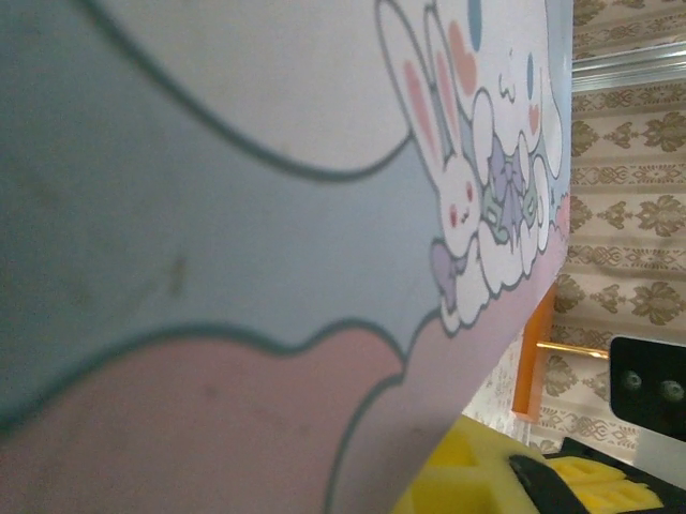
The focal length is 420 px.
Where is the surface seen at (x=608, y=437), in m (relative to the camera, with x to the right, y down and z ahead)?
(0.409, 0.281, 0.646)

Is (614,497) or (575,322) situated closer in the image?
(614,497)

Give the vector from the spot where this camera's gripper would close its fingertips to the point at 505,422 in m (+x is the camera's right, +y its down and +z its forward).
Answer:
(0.183, 0.158, 0.390)

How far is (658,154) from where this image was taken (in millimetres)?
680

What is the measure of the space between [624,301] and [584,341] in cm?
8.9

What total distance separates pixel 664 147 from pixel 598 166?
95mm

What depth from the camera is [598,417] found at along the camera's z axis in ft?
2.16

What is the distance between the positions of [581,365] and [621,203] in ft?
0.92

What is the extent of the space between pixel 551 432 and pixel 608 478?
1.991 feet

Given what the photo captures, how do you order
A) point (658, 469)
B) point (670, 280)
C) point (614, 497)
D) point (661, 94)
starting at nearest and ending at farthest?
point (614, 497) < point (658, 469) < point (670, 280) < point (661, 94)

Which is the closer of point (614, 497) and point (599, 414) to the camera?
point (614, 497)

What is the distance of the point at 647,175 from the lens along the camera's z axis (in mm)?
684

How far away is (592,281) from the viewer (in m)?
0.70

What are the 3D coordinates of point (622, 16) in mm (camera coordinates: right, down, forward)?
(420, -368, 630)

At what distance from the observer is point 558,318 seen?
71.6cm

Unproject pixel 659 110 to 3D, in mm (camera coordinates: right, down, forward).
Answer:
(523, -246, 690)

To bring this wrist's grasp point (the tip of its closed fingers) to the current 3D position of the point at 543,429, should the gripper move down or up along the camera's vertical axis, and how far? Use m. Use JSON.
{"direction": "down", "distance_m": 0.255}

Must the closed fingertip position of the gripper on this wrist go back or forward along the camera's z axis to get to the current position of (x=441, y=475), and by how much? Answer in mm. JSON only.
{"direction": "back", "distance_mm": 35}

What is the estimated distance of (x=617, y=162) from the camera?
0.71 metres

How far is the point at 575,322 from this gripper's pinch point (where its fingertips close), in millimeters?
724

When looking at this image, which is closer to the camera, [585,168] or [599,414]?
[599,414]

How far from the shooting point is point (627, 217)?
68.9 cm

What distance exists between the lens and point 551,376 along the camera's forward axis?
0.70 meters

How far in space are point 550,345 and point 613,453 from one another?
22.4cm

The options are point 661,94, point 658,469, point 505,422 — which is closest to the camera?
point 658,469

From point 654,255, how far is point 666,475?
597 mm

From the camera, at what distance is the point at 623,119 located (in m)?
0.72
